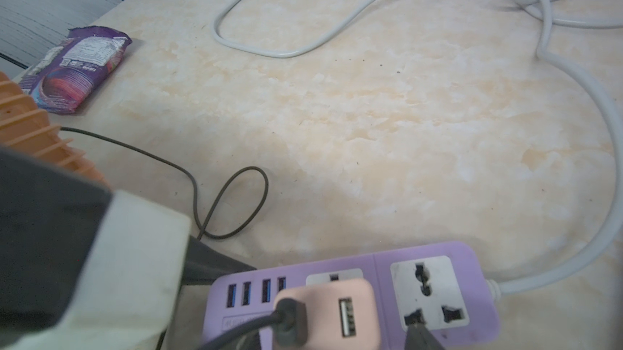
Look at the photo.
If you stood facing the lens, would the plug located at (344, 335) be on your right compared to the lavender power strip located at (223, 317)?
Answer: no
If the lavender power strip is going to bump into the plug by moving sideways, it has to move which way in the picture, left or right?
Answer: right
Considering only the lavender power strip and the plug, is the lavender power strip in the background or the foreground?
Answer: the background
